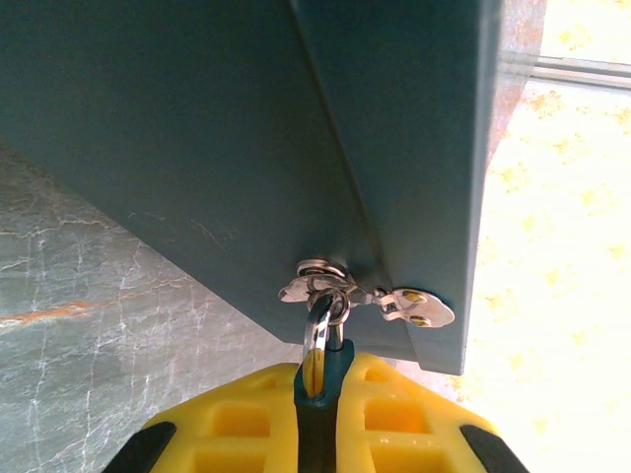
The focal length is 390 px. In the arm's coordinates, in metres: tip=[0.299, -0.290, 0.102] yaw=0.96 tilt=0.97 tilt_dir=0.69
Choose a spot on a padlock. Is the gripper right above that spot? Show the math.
Padlock: pixel (320, 419)
Where the gripper would land: (109, 248)
Offset right in the picture ≈ -0.012 m (measured parallel to the ground, though from here the point appears right of the landing spot)
Offset up in the picture ≈ 0.014 m (measured parallel to the ground, though from here the point appears below the landing spot)
Picture right, in the arm's axes = (cos(yaw), sin(yaw)) = (cos(0.96), sin(0.96)) = (0.574, 0.819)
Picture up, in the arm's axes = (-sin(yaw), cos(yaw)) = (-0.819, 0.574)
Move = offset right * picture right + offset up * picture up = -0.012 * (0.574, 0.819) + 0.014 * (-0.819, 0.574) = (-0.018, -0.002) m
Target = tip + move = (0.299, -0.290) + (-0.018, -0.002) = (0.281, -0.292) m
Length of the move = sqrt((-0.018)^2 + (-0.002)^2) = 0.018 m
Lined up (within 0.02 m)? 0.018 < 0.02, so yes
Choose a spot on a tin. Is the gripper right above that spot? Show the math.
Tin: pixel (197, 148)
Where the gripper would land: (109, 248)
Offset right in the picture ≈ -0.004 m
Offset up in the picture ≈ 0.057 m
Picture right, in the arm's axes = (cos(yaw), sin(yaw)) = (cos(0.96), sin(0.96)) = (0.574, 0.819)
Picture up, in the arm's axes = (-sin(yaw), cos(yaw)) = (-0.819, 0.574)
Move = offset right * picture right + offset up * picture up = -0.004 * (0.574, 0.819) + 0.057 * (-0.819, 0.574) = (-0.049, 0.029) m
Target = tip + move = (0.299, -0.290) + (-0.049, 0.029) = (0.250, -0.261) m
Length of the move = sqrt((-0.049)^2 + 0.029^2) = 0.057 m
Lined up (within 0.02 m)? 0.057 >= 0.02, so no
